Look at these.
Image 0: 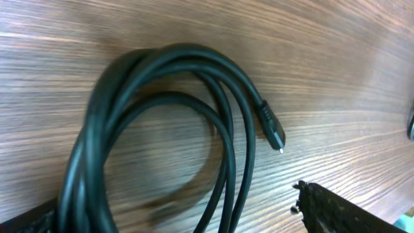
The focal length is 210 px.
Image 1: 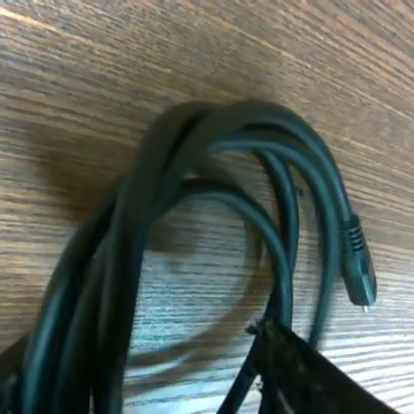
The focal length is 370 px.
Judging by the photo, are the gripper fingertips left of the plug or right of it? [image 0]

Left

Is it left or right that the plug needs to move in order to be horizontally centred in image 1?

Left

